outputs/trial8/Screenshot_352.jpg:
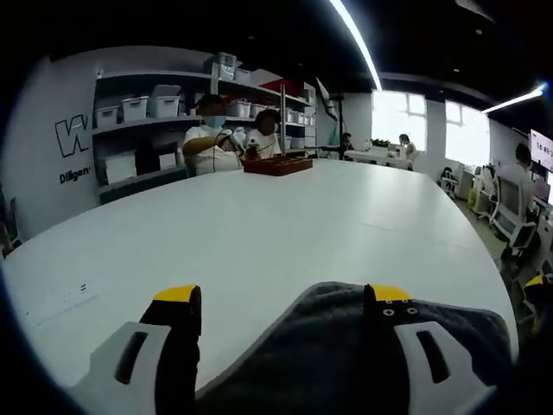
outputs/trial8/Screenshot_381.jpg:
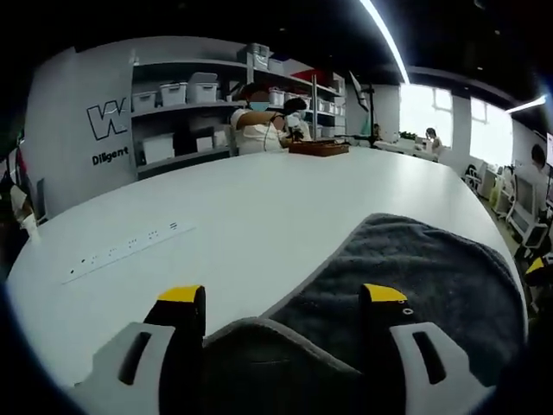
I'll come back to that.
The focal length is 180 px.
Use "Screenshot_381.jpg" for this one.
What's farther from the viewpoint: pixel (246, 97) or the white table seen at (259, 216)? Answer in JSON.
{"value": "pixel (246, 97)"}

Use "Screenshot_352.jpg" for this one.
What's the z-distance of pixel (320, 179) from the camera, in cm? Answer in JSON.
{"value_cm": 76.0}

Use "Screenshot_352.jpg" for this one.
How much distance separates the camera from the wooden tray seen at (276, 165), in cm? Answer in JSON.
{"value_cm": 82.2}

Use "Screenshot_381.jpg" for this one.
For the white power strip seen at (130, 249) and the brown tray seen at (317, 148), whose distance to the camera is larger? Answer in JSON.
{"value": "brown tray"}

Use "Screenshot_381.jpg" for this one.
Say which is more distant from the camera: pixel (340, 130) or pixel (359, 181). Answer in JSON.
{"value": "pixel (340, 130)"}

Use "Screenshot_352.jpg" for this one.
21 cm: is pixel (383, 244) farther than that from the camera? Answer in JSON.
{"value": true}

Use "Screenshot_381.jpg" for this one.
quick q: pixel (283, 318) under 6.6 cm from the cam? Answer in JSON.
{"value": false}

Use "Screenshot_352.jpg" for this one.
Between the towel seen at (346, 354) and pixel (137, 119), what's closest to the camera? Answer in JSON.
{"value": "towel seen at (346, 354)"}

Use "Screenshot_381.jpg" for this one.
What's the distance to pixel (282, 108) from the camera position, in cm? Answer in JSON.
{"value_cm": 255.3}

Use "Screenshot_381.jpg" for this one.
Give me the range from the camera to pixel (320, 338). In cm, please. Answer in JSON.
{"value_cm": 11.4}

